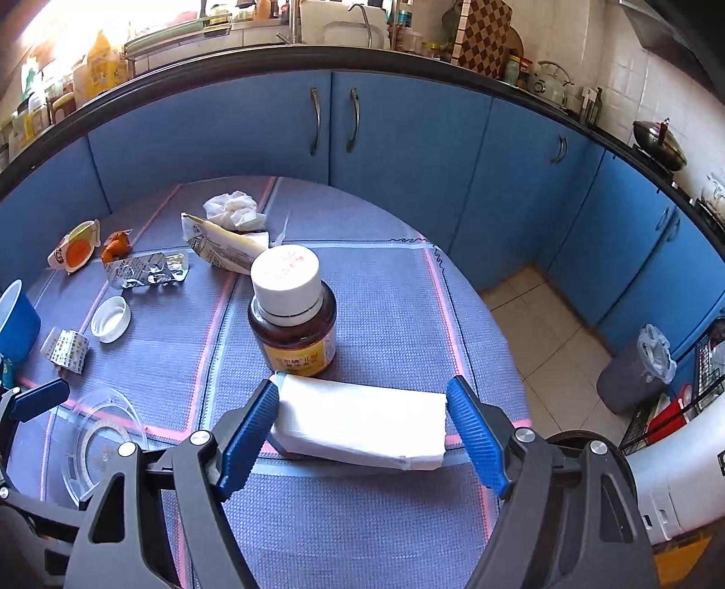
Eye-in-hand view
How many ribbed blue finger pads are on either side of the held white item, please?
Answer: Two finger pads
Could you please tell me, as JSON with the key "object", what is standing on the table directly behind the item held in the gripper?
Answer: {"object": "brown bottle with a white cap"}
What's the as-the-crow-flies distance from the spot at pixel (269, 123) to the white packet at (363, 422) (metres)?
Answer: ~0.403 meters
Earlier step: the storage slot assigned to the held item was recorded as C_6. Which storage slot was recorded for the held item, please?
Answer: Slot C_6
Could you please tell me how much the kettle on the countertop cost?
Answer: I'm sorry, but the kettle's price can't be told from this photo.
